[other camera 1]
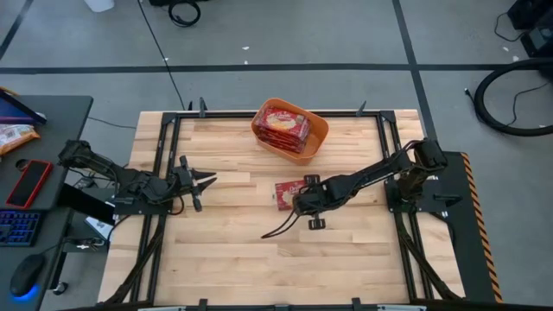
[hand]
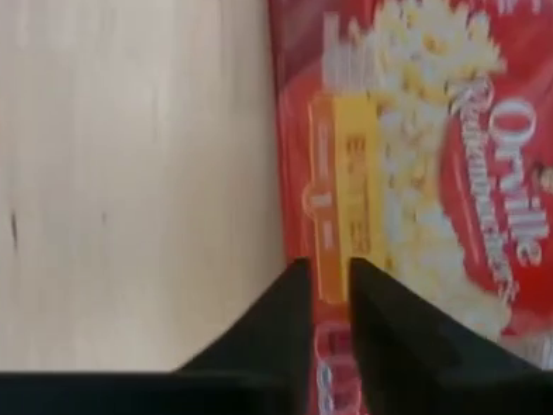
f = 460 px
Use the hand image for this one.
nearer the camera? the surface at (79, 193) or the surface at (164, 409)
surface at (164, 409)

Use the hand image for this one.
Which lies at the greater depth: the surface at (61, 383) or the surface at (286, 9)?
surface at (286, 9)

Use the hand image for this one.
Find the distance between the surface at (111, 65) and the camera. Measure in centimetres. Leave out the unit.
12.4

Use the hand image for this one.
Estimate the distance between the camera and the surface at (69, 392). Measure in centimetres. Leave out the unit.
3.5

